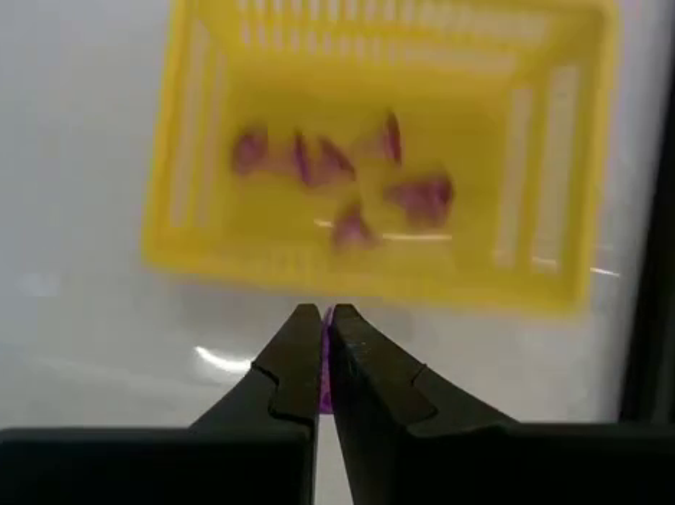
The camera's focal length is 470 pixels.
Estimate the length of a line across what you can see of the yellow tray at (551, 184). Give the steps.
Actual span ≈ 15.1 cm
Opposite edges: (159, 116), (602, 159)
Apparent span = √((602 - 159)² + (159 - 116)²) = 445 px
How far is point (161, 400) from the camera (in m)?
0.218
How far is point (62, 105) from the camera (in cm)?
21.8
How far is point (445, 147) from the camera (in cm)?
21.0
